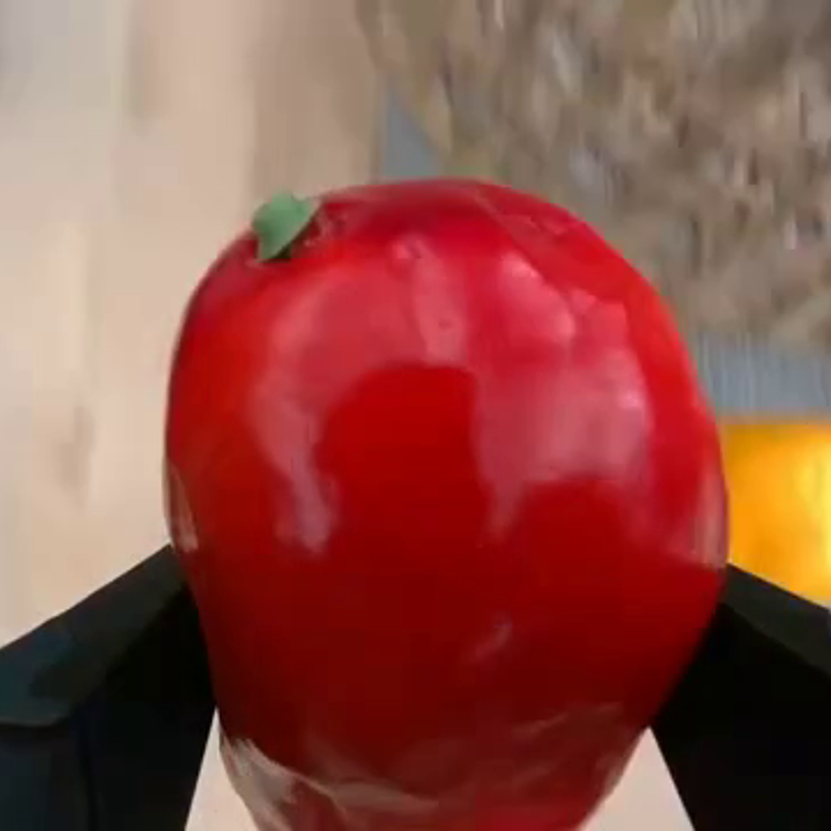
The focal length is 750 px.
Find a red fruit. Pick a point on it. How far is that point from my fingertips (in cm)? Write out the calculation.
Where the fingertips would meet: at (431, 548), depth ≈ 10.9 cm
Red fruit: at (444, 446), depth ≈ 6.4 cm
Forward = object depth - fingertip depth = 6.4 - 10.9 = -4.5 cm
Right of the fingertips ≈ -0.3 cm
Down from the fingertips ≈ -1.6 cm
Total distance = √(forward² + right² + down²) = √((-4.5)² + (-0.3)² + (-1.6)²) = 4.8 cm
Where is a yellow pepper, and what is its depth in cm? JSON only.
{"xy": [809, 472], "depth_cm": 22.1}
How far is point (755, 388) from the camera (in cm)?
30.6
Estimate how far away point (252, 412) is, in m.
0.068
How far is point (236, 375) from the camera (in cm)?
6.9
